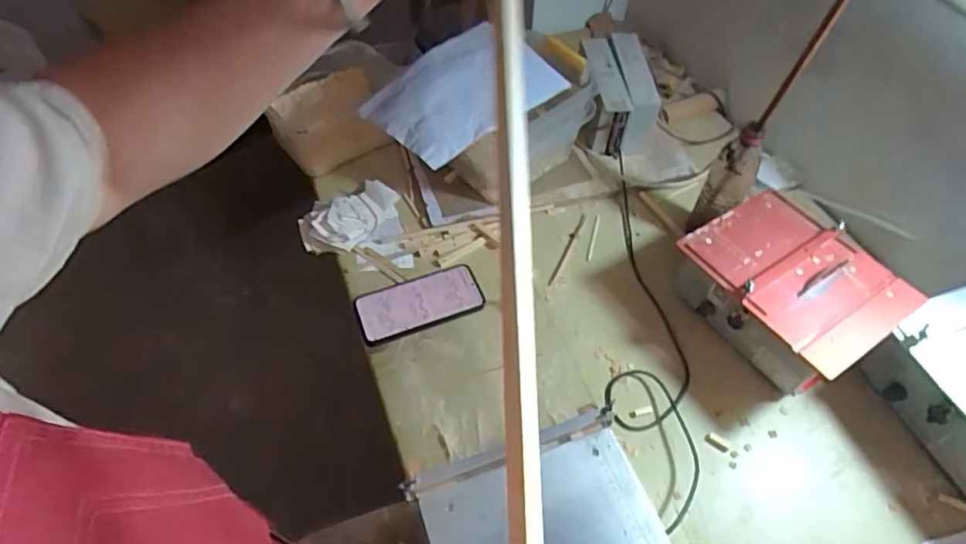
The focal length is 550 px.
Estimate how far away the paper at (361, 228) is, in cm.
92.8
